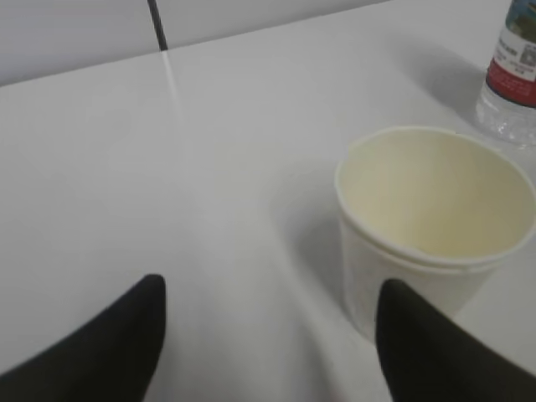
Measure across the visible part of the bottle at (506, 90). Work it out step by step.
Actual span ≈ 8.2 cm
Edge pixels: (506, 18), (506, 140)
Span in pixels = 140 - 18 = 122 px
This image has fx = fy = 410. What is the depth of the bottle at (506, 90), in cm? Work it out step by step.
Distance from the camera = focal length · actual span / span in pixels = 410 · 8.2 / 122 = 27.6 cm
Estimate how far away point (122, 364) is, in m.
0.09
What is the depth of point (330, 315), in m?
0.20
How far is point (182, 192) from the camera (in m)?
0.28
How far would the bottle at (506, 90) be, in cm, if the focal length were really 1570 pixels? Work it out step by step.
Distance from the camera = focal length · actual span / span in pixels = 1570 · 8.2 / 122 = 105.5 cm
